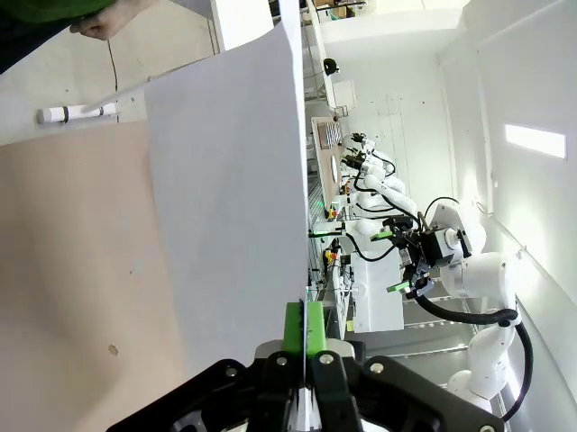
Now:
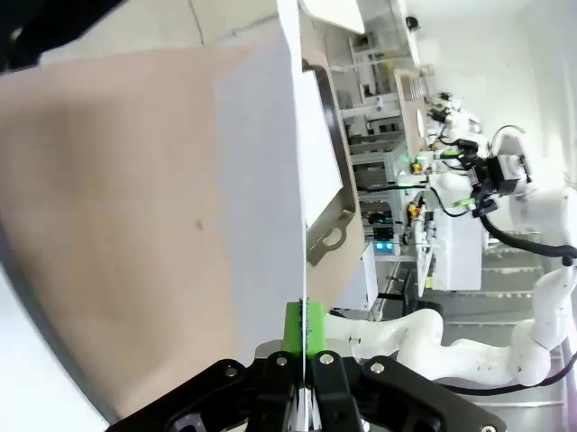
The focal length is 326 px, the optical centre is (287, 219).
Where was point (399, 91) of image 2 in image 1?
[316, 139]
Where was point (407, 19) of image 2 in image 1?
[325, 61]
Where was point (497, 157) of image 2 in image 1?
[434, 233]
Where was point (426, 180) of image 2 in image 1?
[342, 227]
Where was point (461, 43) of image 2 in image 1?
[376, 84]
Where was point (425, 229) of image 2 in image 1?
[342, 274]
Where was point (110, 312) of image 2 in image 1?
out of view
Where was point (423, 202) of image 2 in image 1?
[338, 246]
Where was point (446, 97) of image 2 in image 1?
[360, 138]
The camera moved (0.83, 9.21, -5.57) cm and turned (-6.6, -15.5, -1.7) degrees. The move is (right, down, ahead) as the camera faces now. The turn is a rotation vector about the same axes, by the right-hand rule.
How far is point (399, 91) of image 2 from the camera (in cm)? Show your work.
Same point in image 1: (316, 139)
Lens distortion: too large to triangulate
Depth by eye ≈ 179.1 cm
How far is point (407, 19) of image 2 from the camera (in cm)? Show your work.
Same point in image 1: (325, 61)
Lens distortion: too large to triangulate
Depth by eye ≈ 255.6 cm
